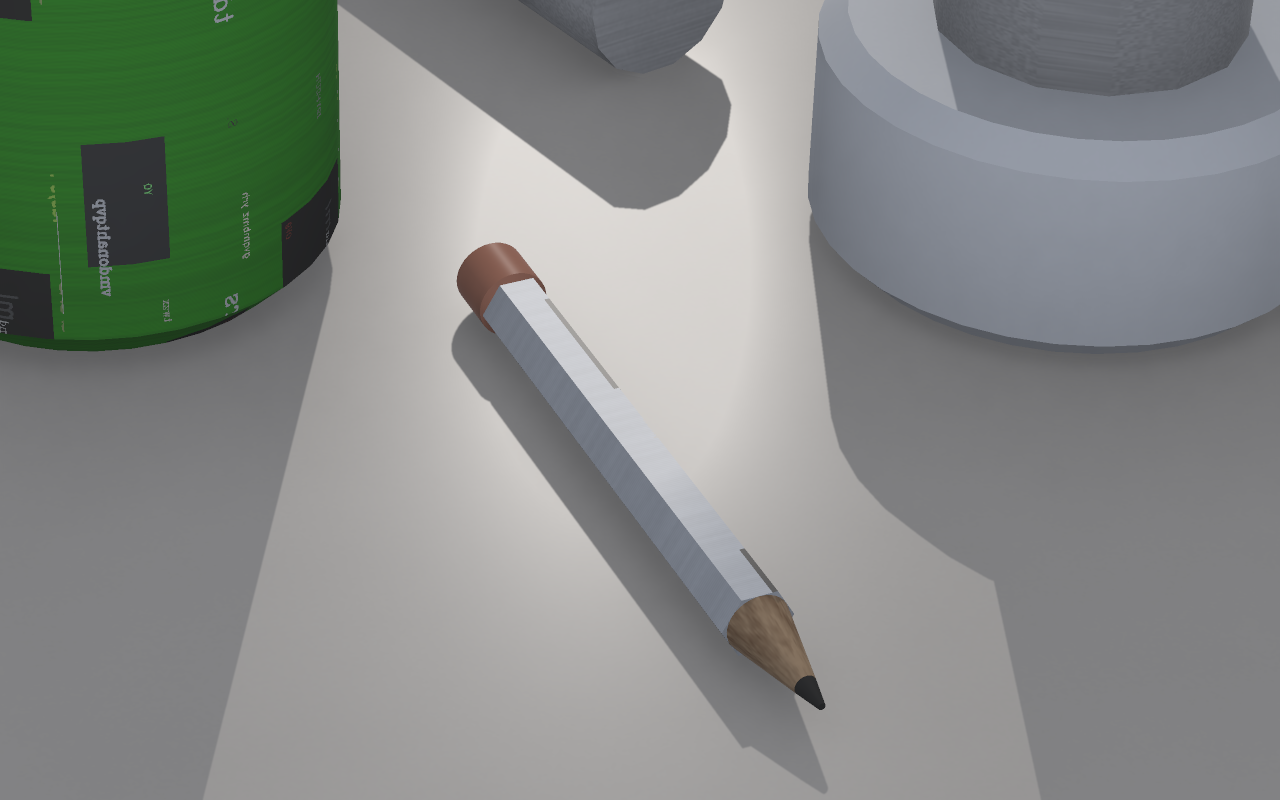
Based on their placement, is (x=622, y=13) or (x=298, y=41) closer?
(x=298, y=41)

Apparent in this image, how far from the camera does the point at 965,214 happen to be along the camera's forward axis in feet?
1.72

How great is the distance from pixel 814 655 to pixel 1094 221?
0.08 metres

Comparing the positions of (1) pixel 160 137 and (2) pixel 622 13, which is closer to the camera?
(1) pixel 160 137

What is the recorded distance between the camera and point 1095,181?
51.4 cm

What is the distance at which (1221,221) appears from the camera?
52.2 centimetres

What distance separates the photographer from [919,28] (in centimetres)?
53.8

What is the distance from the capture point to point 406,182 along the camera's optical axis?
0.57 meters

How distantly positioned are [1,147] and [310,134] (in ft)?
0.15

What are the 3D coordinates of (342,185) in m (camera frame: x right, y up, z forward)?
(-0.044, 0.032, 0.565)

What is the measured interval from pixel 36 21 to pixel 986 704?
0.492 feet

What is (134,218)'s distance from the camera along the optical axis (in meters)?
0.51

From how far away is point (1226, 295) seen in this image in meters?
0.53

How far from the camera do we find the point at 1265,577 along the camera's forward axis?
49.4 cm

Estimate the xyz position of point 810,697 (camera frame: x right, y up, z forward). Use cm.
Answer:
(2.1, -3.6, 46.2)

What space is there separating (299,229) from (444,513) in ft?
0.18

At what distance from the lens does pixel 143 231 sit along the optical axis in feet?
1.68

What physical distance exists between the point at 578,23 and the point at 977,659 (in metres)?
0.15

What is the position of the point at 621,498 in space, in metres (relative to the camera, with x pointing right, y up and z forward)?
(-0.002, -0.013, 0.495)
